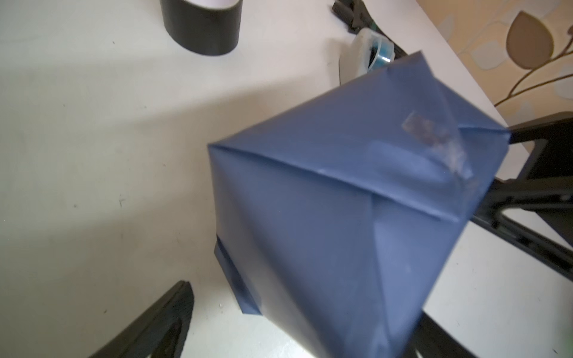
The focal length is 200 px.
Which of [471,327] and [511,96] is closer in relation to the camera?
[471,327]

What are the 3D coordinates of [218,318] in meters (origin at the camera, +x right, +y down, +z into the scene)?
(-0.053, 0.102, 0.156)

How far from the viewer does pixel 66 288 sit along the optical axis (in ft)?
0.444

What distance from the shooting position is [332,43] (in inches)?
12.67

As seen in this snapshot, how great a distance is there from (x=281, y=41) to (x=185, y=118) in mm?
179

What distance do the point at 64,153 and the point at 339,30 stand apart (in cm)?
39.0

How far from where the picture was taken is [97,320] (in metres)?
0.135

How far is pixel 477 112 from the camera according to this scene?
0.334 ft

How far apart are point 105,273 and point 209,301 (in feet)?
0.250

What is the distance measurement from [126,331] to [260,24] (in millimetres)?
334

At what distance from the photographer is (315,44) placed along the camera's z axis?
307 mm

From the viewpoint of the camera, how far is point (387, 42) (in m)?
0.256

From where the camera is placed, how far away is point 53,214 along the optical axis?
145 mm

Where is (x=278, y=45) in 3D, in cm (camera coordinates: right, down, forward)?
(-1.0, -17.5, 28.0)

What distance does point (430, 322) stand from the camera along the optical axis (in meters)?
0.067

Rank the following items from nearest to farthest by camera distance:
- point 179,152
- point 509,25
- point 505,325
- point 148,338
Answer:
1. point 148,338
2. point 179,152
3. point 505,325
4. point 509,25

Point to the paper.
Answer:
(325,217)

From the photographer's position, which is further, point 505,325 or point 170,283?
point 505,325
